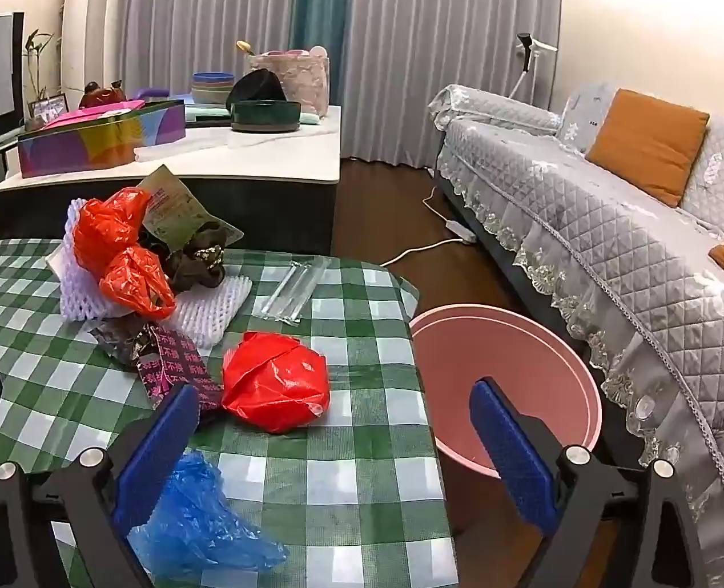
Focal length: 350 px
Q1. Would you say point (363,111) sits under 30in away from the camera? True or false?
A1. False

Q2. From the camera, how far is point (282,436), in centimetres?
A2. 22.2cm

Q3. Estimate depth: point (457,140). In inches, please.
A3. 55.2in

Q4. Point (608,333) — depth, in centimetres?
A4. 53.9cm

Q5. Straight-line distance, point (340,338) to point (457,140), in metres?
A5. 1.379m

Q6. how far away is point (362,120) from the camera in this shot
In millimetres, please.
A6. 2037mm

